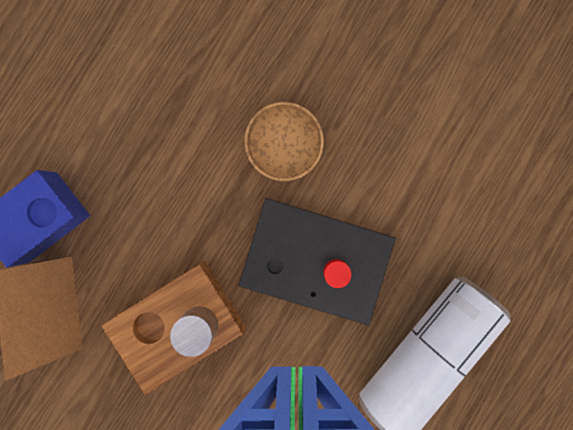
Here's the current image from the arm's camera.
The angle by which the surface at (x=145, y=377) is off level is 0 deg.
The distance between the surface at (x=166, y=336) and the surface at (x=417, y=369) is 20 cm.
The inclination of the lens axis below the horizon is 88 deg.
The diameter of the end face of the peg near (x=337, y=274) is 2 cm.
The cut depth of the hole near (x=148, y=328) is 1 cm.
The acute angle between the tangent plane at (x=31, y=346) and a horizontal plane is 67 deg.
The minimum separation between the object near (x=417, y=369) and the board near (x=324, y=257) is 3 cm.
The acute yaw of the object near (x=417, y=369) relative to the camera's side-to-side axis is 50 deg.
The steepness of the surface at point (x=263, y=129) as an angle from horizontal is 0 deg.
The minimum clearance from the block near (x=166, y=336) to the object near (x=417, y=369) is 11 cm.
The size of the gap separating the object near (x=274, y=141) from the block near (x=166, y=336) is 9 cm.
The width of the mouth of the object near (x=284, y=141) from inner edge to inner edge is 6 cm.
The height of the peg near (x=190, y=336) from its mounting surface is 3 cm.
